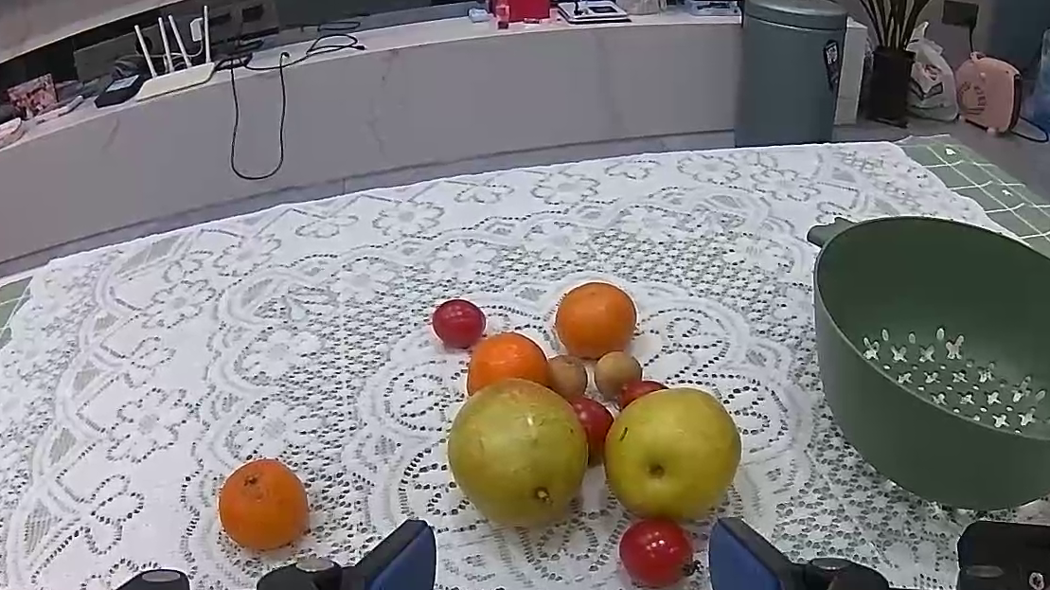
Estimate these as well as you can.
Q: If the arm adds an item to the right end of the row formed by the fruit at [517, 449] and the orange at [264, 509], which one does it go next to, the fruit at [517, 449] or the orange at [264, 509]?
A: The fruit
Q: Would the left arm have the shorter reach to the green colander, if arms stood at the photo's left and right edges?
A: No
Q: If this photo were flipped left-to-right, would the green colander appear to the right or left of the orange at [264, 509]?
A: Left
